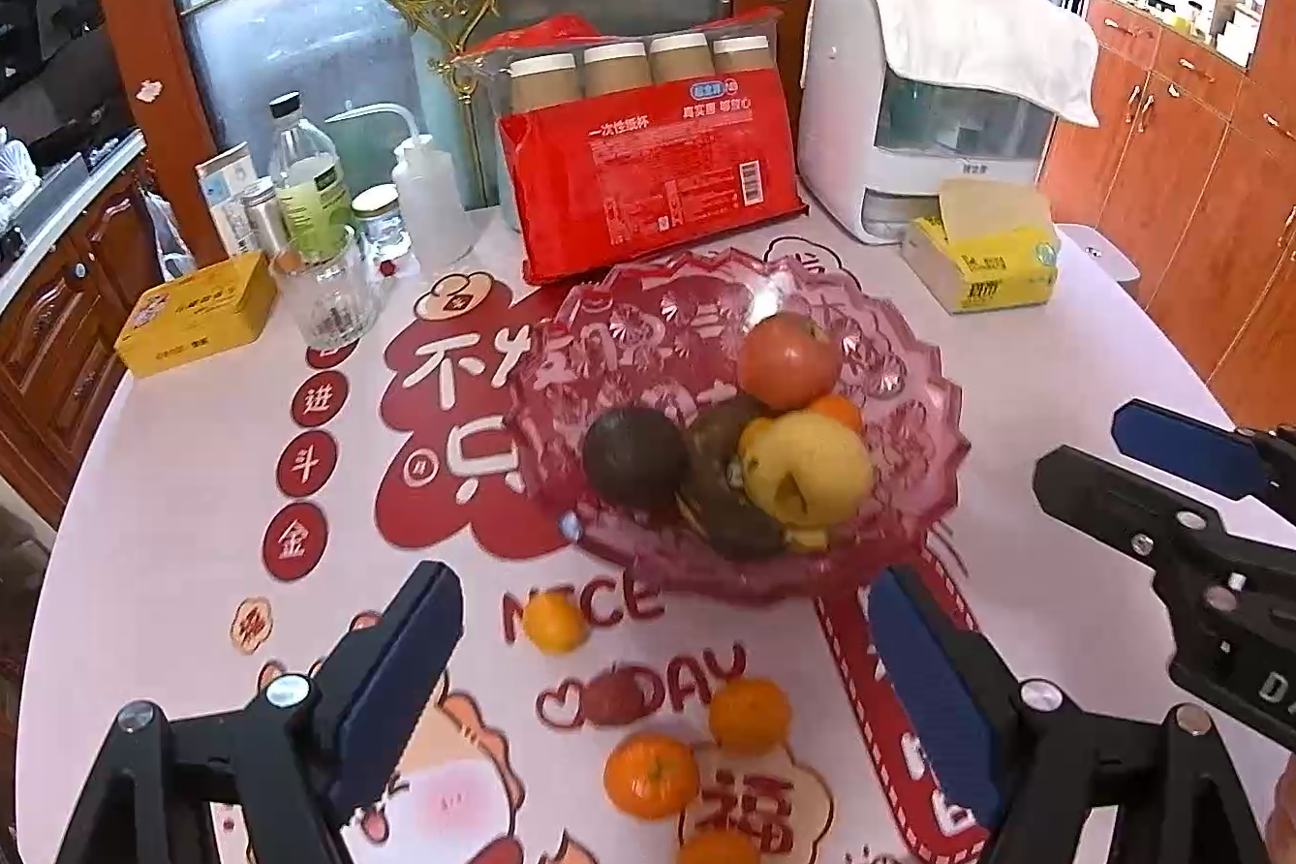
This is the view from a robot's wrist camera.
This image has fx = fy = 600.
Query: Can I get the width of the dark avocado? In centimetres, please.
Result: Approx. 6.1 cm.
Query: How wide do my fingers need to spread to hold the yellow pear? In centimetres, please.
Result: Approx. 6.7 cm.
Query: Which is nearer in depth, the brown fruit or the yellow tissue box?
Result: The brown fruit.
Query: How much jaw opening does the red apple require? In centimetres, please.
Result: Approx. 6.6 cm.
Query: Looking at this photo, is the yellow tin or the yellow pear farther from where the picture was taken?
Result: The yellow tin.
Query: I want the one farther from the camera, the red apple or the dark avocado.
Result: The red apple.
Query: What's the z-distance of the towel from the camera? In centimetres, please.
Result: Approx. 38.4 cm.
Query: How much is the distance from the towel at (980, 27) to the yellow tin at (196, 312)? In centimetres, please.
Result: Approx. 77.6 cm.
